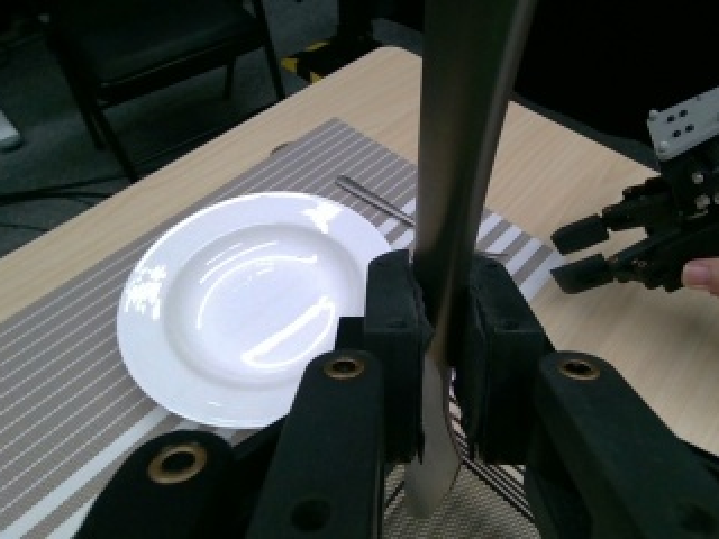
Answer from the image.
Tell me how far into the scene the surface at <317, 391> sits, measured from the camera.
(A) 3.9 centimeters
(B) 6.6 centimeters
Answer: (B)
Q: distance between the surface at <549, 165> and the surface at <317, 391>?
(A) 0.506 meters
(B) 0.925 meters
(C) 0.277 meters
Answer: (A)
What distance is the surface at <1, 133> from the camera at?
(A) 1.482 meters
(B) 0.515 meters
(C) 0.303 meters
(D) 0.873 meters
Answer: (A)
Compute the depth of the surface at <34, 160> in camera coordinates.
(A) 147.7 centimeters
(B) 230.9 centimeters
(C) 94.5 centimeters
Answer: (A)
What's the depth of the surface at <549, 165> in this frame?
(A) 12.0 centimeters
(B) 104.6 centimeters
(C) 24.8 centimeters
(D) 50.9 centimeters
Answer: (D)
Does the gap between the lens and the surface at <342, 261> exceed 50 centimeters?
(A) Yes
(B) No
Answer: (B)
